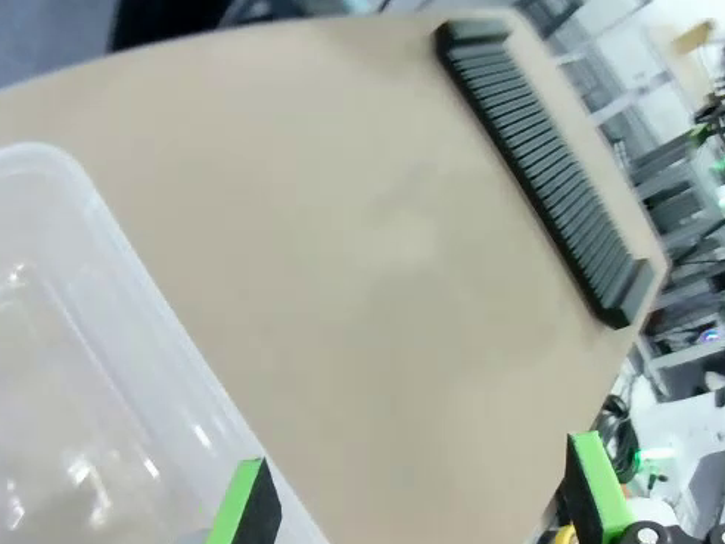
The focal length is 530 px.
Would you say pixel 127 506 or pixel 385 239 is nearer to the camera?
pixel 127 506

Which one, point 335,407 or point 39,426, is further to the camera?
point 335,407

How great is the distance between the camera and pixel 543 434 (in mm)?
560

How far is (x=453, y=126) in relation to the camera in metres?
0.655

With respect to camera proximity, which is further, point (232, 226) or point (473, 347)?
point (473, 347)

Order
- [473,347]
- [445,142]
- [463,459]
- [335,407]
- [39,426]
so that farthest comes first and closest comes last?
1. [445,142]
2. [473,347]
3. [463,459]
4. [335,407]
5. [39,426]

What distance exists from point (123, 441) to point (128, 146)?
0.221m

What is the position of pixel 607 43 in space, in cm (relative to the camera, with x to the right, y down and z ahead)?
(141.7, -135.3, 270.2)

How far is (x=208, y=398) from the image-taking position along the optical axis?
0.258 m

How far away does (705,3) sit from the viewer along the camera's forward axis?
225.8cm

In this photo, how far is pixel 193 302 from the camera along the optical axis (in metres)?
0.373

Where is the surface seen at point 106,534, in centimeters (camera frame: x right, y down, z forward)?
(-16.1, 16.1, 27.8)

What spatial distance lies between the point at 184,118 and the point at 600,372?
23.75 inches

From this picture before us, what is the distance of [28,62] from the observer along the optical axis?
1.220m

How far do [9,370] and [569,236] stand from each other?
2.177 feet

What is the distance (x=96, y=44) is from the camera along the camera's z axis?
137.1cm

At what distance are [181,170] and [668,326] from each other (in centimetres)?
281.7

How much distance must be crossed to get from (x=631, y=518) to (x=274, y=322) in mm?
341

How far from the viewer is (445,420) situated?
478mm

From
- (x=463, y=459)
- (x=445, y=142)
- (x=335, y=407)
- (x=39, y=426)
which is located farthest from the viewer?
(x=445, y=142)

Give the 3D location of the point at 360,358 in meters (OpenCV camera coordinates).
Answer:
(-0.002, 0.073, 0.445)

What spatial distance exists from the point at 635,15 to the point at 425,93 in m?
2.730

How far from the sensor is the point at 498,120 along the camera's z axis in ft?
2.265
